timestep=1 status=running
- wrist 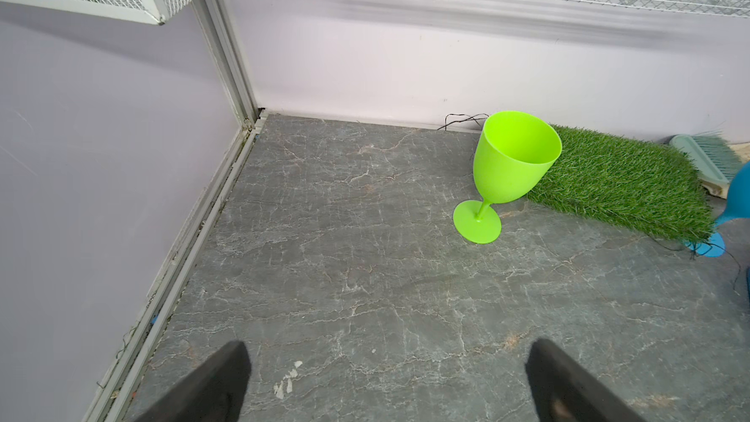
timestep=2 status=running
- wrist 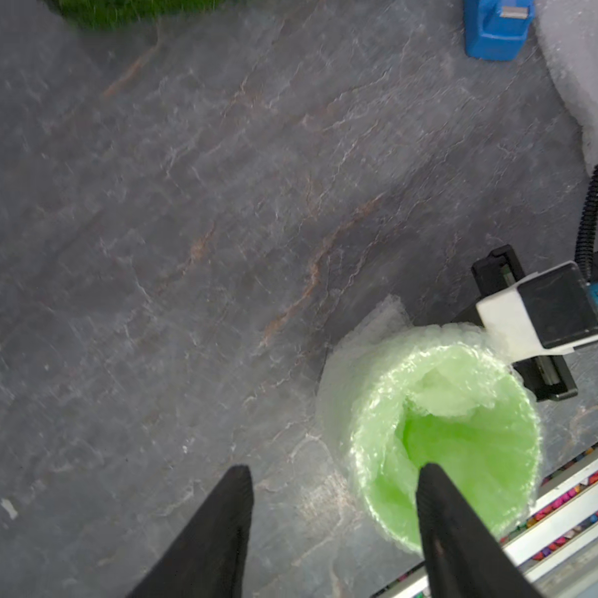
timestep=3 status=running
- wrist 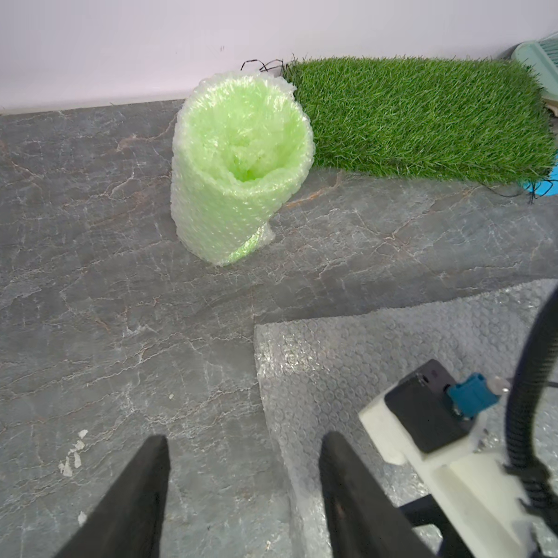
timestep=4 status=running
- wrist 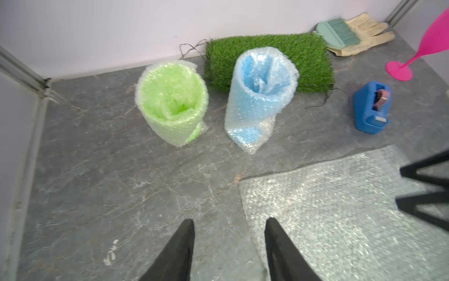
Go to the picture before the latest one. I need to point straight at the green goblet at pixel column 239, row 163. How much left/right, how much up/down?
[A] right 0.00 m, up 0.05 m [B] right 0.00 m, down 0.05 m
A
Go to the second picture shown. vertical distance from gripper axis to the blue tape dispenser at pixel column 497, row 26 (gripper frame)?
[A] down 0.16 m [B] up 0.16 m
B
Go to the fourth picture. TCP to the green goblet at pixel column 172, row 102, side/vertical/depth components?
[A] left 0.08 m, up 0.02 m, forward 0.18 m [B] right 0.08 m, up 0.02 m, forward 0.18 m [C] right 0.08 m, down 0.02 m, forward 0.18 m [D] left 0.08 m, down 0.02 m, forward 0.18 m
A
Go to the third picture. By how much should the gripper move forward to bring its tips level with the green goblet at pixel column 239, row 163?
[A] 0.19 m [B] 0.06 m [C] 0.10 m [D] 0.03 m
A
